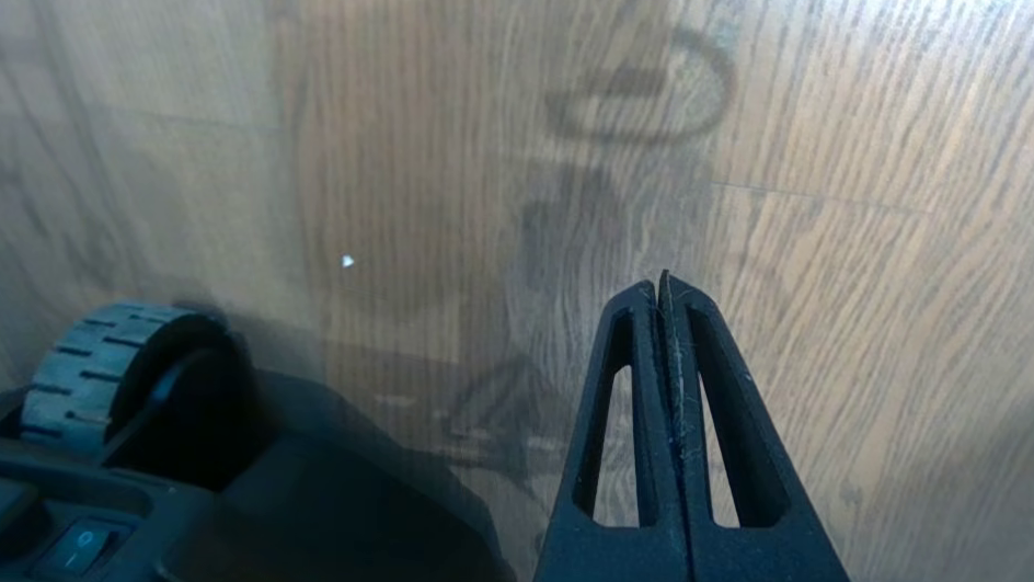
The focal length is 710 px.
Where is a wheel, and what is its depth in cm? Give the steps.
Location: (114, 353)
Opposite edges: (77, 324), (142, 407)
Size in pixels = √((142 - 77)² + (407 - 324)²) = 105 px
True size ≈ 6.5 cm
Depth = focal length × true size / size in pixels = 710 × 6.5 / 105 = 44.0 cm
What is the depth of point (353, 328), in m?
0.492
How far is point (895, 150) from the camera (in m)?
0.383
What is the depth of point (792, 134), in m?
0.385
